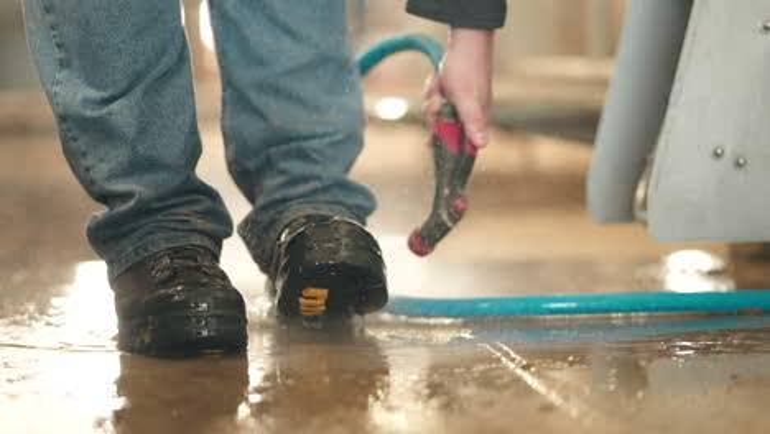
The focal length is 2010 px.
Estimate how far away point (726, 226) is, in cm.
199.0
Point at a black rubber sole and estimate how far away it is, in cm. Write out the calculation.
Position in the image: (185, 336)
Edges: (119, 337), (245, 332)
Apparent span = √((245 - 119)² + (337 - 332)²) = 126 px
Actual span ≈ 11.4 cm
Depth = focal length · actual span / apparent span = 2010 · 11.4 / 126 = 181.9 cm
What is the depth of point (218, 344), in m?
1.810
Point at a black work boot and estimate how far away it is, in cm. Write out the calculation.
Position in the image: (180, 306)
Edges: (115, 295), (245, 316)
Apparent span = √((245 - 115)² + (316 - 295)²) = 132 px
Actual span ≈ 11.9 cm
Depth = focal length · actual span / apparent span = 2010 · 11.9 / 132 = 181.2 cm
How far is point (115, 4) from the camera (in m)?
1.882
